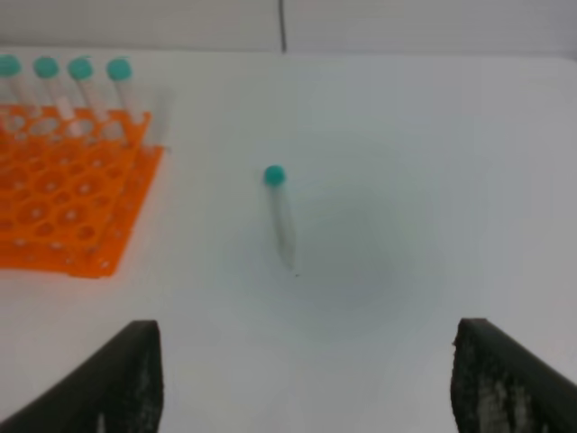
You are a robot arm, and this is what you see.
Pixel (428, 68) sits 66.5 cm from the camera.
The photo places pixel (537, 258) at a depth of 47.5 cm.
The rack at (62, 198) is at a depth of 49.0 cm.
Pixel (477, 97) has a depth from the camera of 62.4 cm.
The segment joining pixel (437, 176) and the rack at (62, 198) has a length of 35.3 cm.
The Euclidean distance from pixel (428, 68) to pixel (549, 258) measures 29.2 cm.
